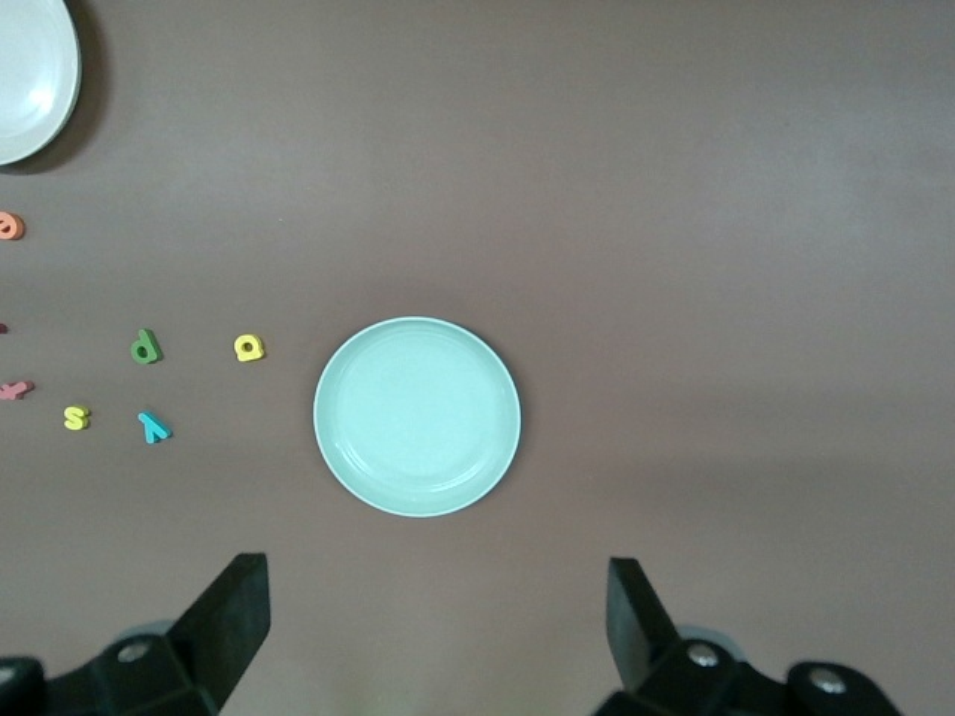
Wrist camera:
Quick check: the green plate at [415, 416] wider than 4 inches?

Yes

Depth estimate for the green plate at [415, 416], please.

About 22.5 inches

